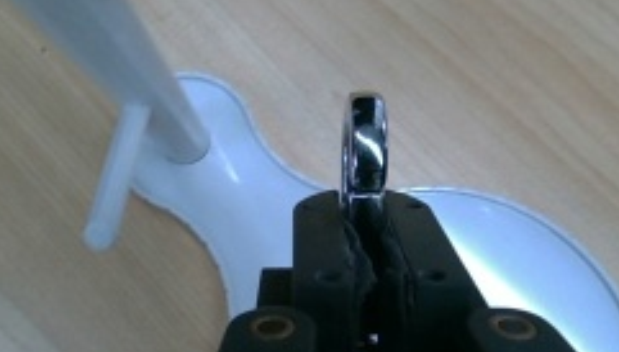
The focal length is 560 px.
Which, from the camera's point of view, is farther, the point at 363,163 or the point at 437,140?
the point at 437,140

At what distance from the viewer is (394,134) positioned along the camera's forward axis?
24.8 cm

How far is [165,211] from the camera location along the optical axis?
0.791 ft

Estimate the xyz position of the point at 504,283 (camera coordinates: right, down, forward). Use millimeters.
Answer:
(79, 44, 223)

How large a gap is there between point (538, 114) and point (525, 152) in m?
0.019

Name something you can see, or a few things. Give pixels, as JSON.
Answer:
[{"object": "small shiny metal ring", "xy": [363, 147]}]

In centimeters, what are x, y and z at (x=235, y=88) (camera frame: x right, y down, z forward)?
(-3.3, -3.9, 25.3)

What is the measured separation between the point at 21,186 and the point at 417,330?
220 millimetres

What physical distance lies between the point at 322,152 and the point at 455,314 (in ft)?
0.566

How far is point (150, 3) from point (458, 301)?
0.750 feet

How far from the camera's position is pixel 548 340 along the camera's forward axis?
6.8 centimetres

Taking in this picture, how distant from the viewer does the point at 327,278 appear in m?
0.082

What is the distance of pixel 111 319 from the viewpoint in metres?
0.232

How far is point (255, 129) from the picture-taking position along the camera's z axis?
0.235m

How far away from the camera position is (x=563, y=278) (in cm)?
22.2

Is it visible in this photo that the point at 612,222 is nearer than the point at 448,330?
No

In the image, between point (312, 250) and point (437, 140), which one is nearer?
point (312, 250)

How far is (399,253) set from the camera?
0.088 m
